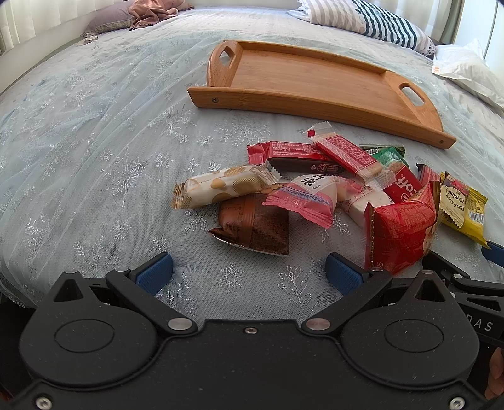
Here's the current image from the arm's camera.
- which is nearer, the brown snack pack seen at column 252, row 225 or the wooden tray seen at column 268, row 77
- The brown snack pack
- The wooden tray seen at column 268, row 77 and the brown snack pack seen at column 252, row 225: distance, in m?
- 0.260 metres
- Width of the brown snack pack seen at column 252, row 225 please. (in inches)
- 1.9 inches
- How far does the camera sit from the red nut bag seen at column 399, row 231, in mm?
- 119 millimetres
